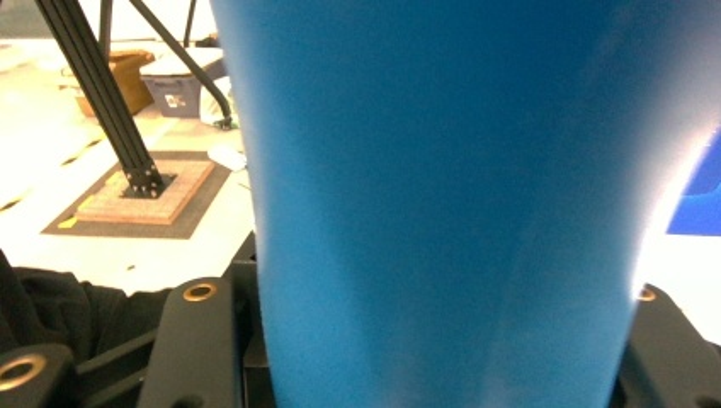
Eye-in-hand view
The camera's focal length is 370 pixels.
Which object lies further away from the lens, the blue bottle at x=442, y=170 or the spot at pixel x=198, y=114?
the spot at pixel x=198, y=114
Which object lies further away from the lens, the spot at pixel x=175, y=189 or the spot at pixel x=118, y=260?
the spot at pixel x=175, y=189
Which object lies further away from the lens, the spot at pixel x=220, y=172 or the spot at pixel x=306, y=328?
the spot at pixel x=220, y=172
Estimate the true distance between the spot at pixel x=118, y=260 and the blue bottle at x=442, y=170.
153.4cm
